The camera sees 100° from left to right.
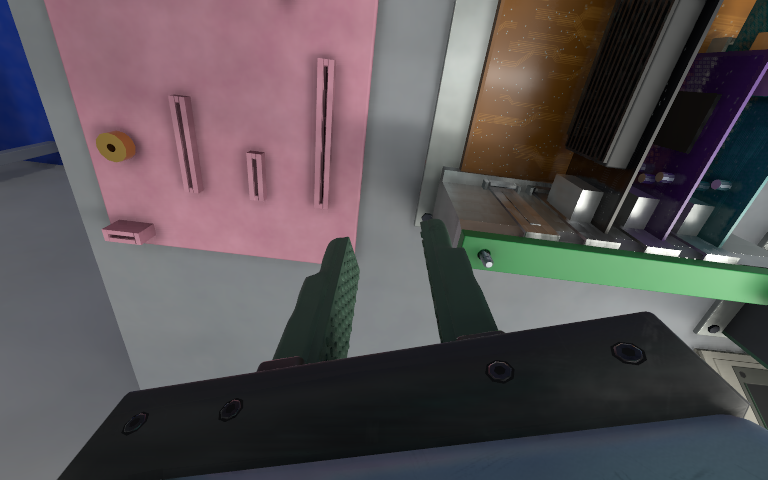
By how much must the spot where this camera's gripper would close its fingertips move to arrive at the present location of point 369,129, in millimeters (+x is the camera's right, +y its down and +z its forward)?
(-12, -82, 77)

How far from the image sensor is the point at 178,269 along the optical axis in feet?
0.95

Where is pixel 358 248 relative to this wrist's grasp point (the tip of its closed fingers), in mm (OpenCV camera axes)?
(-24, 4, 122)

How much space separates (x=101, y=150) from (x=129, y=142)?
0.02 m

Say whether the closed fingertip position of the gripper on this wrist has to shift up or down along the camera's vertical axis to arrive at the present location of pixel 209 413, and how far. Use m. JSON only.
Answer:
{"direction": "down", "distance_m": 0.030}

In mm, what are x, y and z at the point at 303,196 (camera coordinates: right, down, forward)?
(-62, -33, 247)

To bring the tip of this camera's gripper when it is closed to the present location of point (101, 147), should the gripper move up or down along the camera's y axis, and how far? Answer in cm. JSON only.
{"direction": "up", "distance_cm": 6.6}

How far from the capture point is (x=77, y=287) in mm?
590

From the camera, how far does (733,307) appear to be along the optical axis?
0.29 metres

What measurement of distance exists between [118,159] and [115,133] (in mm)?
17

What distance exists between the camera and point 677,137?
0.17 m

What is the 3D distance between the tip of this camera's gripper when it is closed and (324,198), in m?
0.10

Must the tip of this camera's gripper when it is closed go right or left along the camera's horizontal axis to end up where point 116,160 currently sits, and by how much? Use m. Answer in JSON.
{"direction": "left", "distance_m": 0.188}

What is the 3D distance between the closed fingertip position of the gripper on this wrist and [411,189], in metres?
0.11

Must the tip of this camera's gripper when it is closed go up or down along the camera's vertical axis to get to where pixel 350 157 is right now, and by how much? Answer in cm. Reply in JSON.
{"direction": "up", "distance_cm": 6.3}

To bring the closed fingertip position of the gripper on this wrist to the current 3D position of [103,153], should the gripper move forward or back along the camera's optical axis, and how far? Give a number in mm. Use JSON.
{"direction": "forward", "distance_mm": 70}

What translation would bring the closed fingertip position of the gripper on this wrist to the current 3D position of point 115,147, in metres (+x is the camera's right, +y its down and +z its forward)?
(-0.185, -0.066, 0.068)

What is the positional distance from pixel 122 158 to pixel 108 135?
0.02 metres

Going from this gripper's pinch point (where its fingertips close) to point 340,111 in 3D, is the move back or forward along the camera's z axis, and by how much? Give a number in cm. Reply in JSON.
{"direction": "forward", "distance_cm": 6.6}

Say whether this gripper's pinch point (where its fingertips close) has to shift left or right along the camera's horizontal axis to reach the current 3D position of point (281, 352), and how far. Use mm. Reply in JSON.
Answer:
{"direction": "left", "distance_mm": 31}
